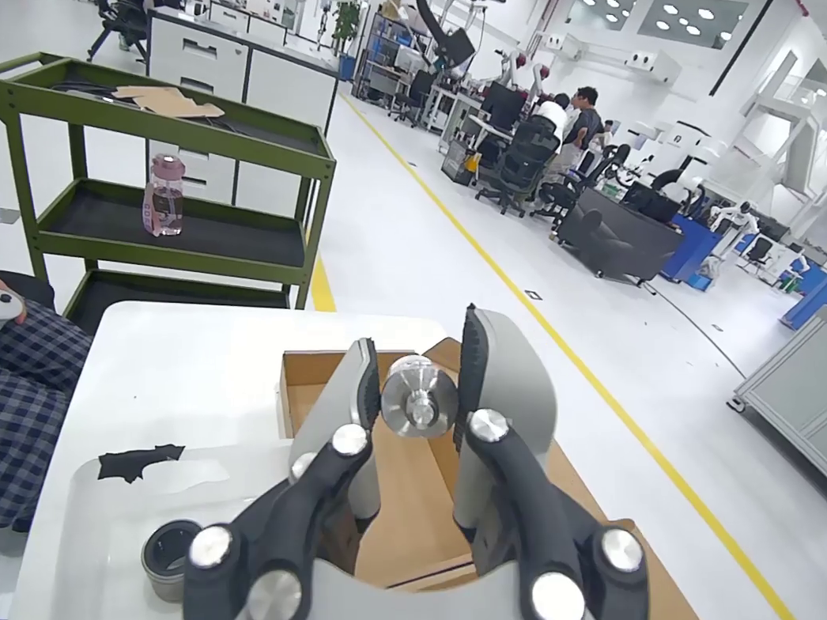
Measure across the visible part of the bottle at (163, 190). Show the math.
True span ≈ 21.9 cm
Edges: (161, 235), (166, 154)
Apparent span = √((166 - 161)² + (235 - 154)²) = 81 px
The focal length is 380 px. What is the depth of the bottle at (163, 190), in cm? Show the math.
Depth = focal length × true span / apparent span = 380 × 21.9 / 81 = 102.7 cm
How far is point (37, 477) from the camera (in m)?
0.449
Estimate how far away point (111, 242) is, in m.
0.862
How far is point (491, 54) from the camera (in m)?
5.564
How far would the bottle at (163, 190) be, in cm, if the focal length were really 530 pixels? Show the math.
Depth = focal length × true span / apparent span = 530 × 21.9 / 81 = 143.3 cm
